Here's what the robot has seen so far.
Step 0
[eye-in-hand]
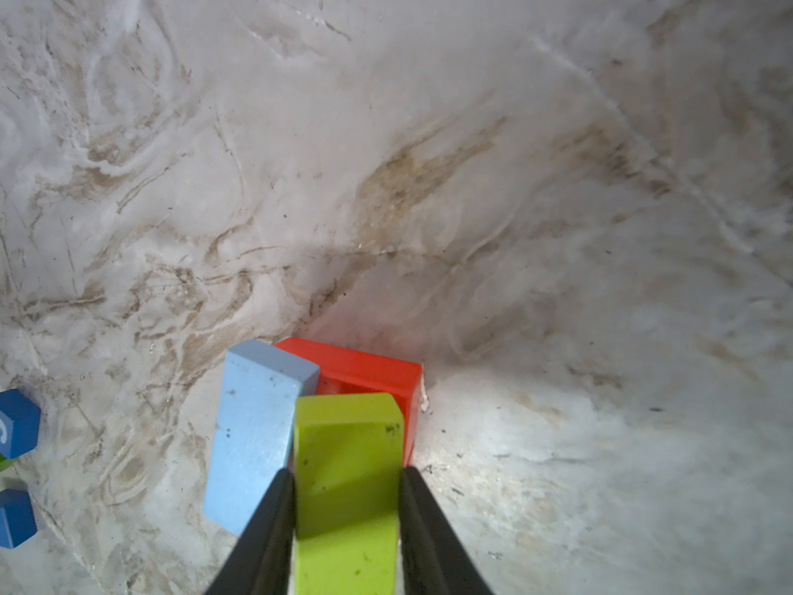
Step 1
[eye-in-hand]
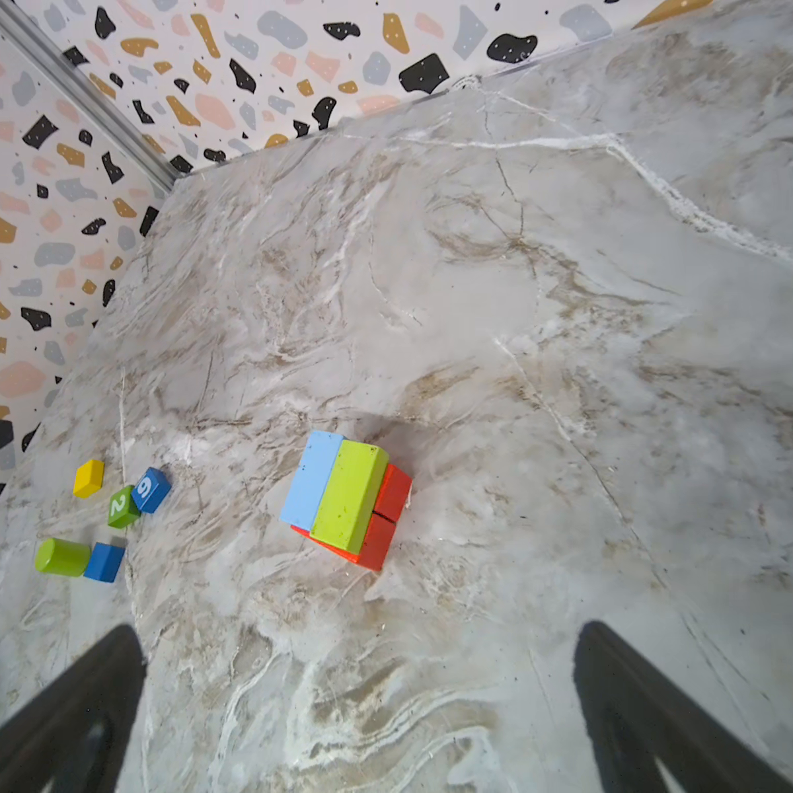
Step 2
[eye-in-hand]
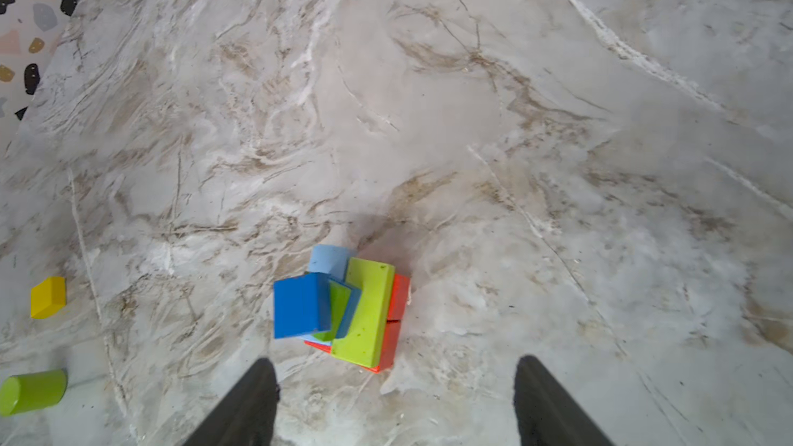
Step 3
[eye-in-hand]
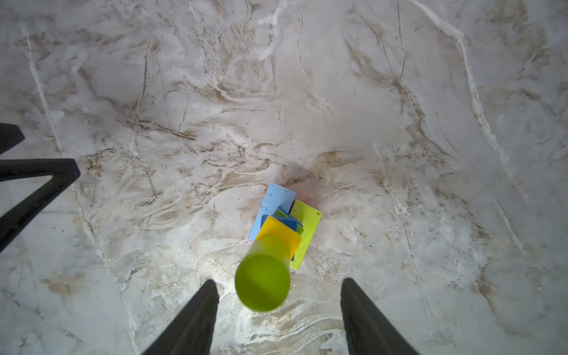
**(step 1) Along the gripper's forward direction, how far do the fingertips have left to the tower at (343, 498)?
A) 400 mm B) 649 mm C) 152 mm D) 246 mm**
C) 152 mm

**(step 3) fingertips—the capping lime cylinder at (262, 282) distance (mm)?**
12 mm.

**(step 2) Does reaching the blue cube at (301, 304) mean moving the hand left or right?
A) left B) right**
A) left

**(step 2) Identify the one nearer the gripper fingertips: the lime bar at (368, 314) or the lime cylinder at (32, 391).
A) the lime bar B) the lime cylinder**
A) the lime bar

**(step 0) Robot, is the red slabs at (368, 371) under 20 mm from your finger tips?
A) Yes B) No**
B) No

